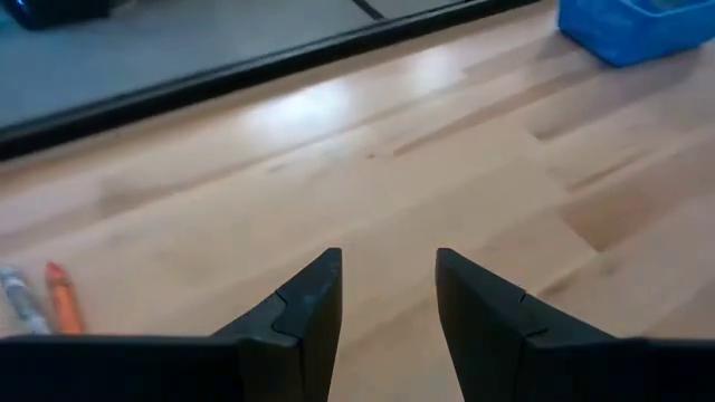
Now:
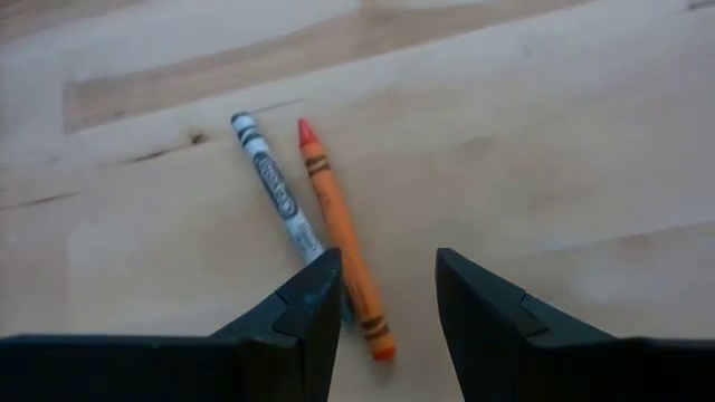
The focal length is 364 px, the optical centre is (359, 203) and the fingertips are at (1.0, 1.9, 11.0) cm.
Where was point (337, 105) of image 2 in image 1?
[77, 249]
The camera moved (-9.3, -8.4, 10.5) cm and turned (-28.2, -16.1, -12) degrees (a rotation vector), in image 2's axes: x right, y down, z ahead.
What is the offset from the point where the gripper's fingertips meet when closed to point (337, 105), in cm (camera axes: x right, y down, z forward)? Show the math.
Match in image 1: (77, 249)
Lens distortion: small
With the camera's turn undone = (77, 249) rotated by (28.2, 16.1, 12) degrees = (213, 23)
Shift in x = 213 − 337 = -124 px
Pixels from centre = 213 − 359 = -146 px
Depth = (focal length × move right − pixels from centre × move ahead) ÷ shift = (364 × (-9.3) − (-146) × 10.5) ÷ (-124) = (-3385.2 − (-1533)) ÷ (-124) = -1852.2 ÷ (-124) = 14.9 cm
Right of the camera = (x − centre x) × depth ÷ focal length = (337 − 359) × 14.9 ÷ 364 = -0.9 cm
Down from the camera = (y − centre y) × depth ÷ focal length = (105 − 203) × 14.9 ÷ 364 = -4.0 cm
From the fingertips = (right, down, depth) − fingertips = (-0.9, -4.0, 14.9) − (1.0, 1.9, 11.0) = (-1.9, -5.9, 3.9) cm
Between the fingers? no
